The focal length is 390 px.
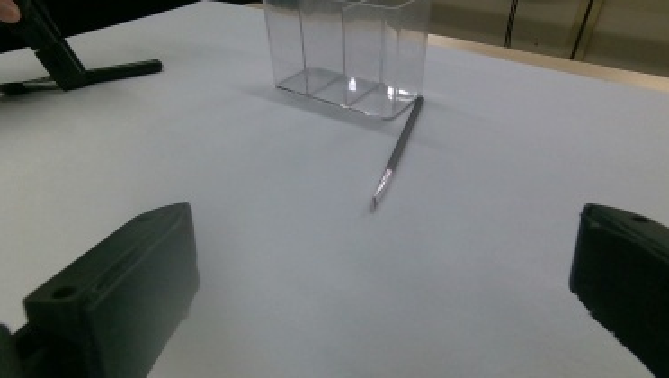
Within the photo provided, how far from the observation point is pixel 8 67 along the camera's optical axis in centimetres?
43.1

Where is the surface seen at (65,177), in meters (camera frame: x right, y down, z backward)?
(-0.180, -0.008, -0.266)

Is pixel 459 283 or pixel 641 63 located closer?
pixel 459 283

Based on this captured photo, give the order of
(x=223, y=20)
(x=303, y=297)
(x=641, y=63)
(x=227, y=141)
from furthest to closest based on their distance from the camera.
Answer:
(x=641, y=63) > (x=223, y=20) > (x=227, y=141) > (x=303, y=297)

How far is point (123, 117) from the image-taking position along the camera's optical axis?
0.33 m

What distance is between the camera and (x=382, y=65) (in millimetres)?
281

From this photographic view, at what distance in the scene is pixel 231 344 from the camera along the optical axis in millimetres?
165

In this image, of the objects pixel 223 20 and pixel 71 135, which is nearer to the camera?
pixel 71 135

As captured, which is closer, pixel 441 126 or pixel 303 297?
pixel 303 297

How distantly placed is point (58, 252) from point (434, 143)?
240 mm

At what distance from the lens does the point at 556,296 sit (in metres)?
0.17

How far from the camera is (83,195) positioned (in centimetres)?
25.0

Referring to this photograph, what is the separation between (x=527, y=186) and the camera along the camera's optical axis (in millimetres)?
237

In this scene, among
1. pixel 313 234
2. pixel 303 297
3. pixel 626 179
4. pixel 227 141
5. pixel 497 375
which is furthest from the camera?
pixel 227 141

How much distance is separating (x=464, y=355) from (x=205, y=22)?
543 millimetres

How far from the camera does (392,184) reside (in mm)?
245

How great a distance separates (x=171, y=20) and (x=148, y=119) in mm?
304

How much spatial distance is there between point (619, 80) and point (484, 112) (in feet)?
0.71

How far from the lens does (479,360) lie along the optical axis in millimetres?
154

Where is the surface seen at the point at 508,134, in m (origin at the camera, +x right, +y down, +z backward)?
(0.129, -0.041, -0.285)

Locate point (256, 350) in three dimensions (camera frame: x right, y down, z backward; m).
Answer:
(-0.032, 0.067, -0.163)

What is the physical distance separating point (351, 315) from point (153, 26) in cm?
52.5

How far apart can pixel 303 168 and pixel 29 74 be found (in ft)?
1.14
